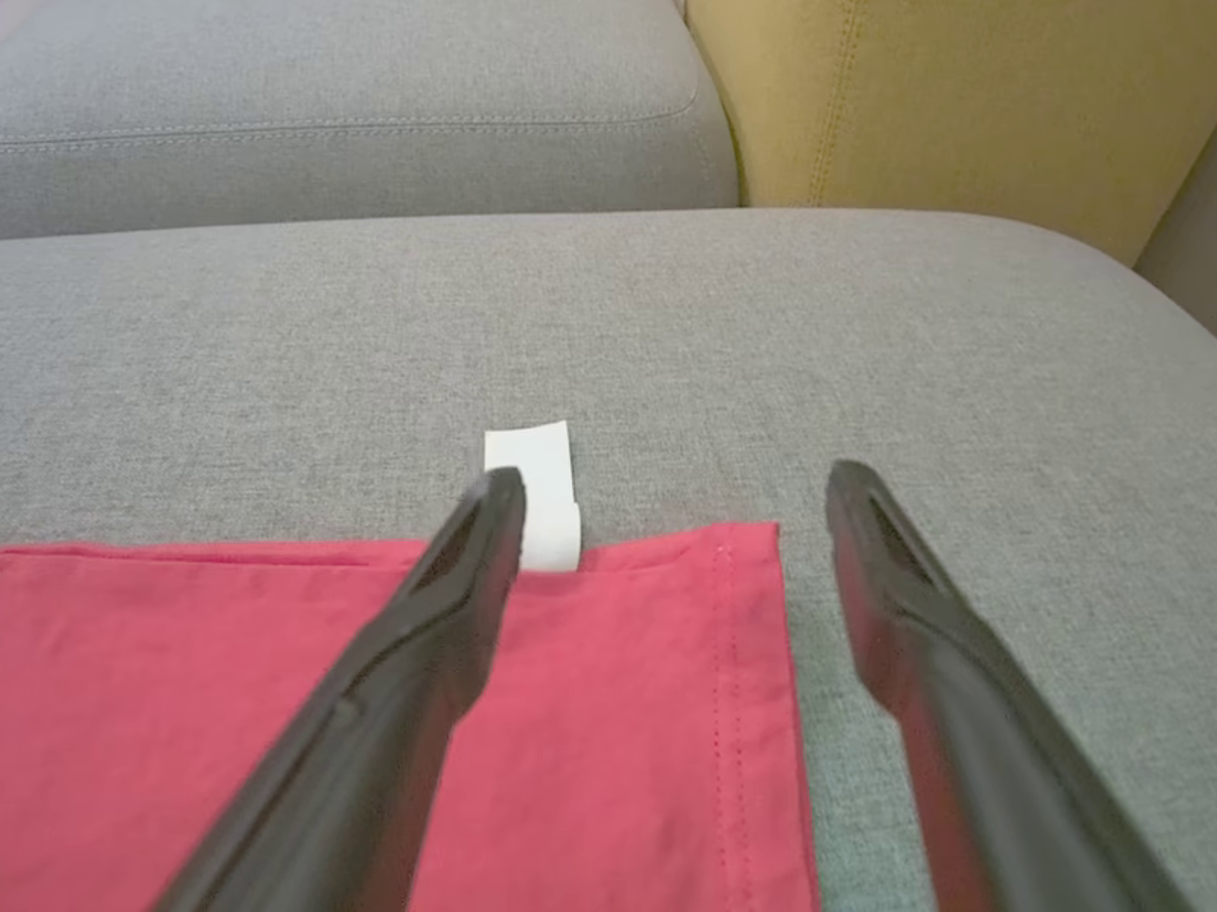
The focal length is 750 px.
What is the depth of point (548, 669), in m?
0.17
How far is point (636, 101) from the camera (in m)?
0.53
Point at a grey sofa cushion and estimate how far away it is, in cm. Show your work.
Position in the image: (376, 38)
Endpoints: (13, 36), (671, 5)
Size in pixels = √((671 − 13)² + (36 − 5)²) = 659 px
Real size ≈ 49.0 cm
Depth = focal length × real size / size in pixels = 750 × 49.0 / 659 = 55.8 cm
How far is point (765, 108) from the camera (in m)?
0.53
